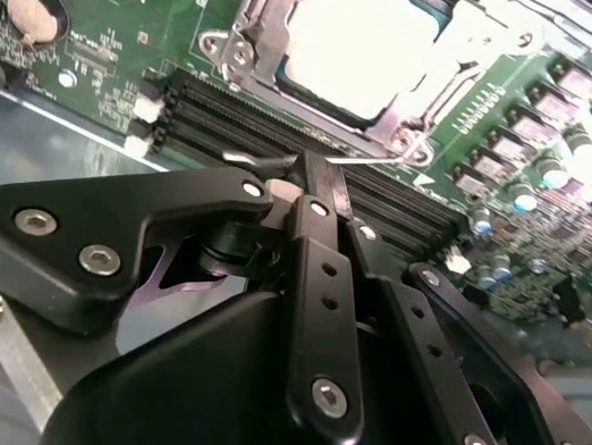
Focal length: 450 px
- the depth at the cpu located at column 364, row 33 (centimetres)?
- 14.8 cm.
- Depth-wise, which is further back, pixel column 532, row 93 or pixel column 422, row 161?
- Pixel column 422, row 161.
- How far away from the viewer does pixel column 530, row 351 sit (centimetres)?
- 24.2 cm.
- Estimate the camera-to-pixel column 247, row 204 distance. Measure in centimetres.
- 11.0 cm.
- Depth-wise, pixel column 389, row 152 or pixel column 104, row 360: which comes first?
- Pixel column 104, row 360.
